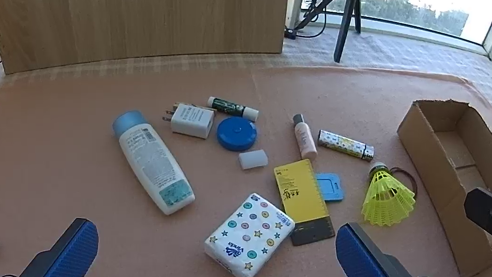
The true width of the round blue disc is 5.0 centimetres.
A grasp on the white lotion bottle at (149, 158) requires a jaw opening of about 4.5 centimetres.
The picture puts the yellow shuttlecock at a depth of 27.0 centimetres.
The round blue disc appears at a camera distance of 35.6 centimetres.
